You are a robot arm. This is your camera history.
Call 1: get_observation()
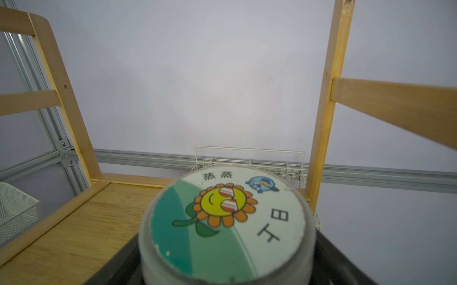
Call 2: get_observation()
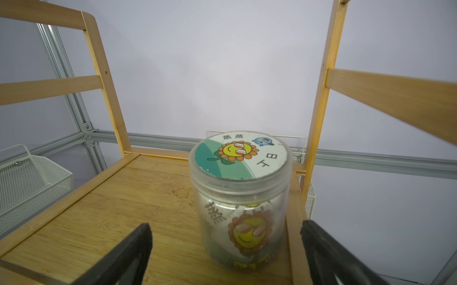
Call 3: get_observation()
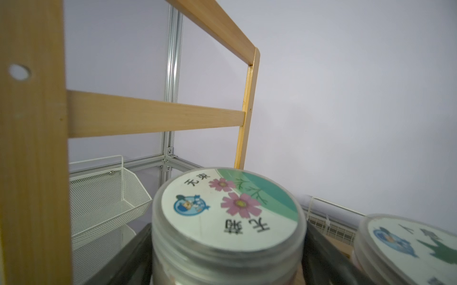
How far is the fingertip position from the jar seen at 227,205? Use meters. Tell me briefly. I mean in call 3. roughly 0.023 m
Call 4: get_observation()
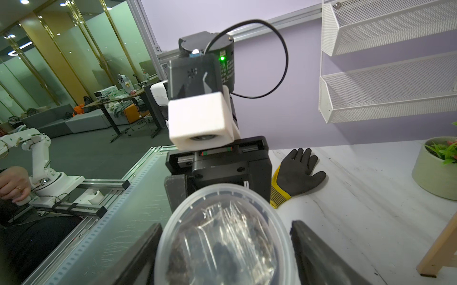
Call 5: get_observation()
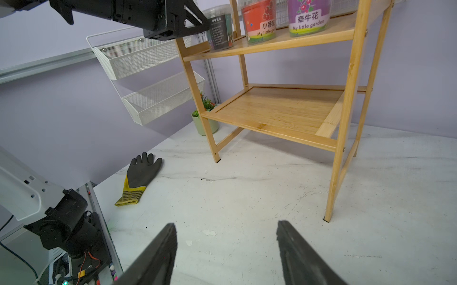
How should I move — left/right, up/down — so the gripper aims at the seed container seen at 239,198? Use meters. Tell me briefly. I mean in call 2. Correction is 0.008 m right and 0.012 m up.
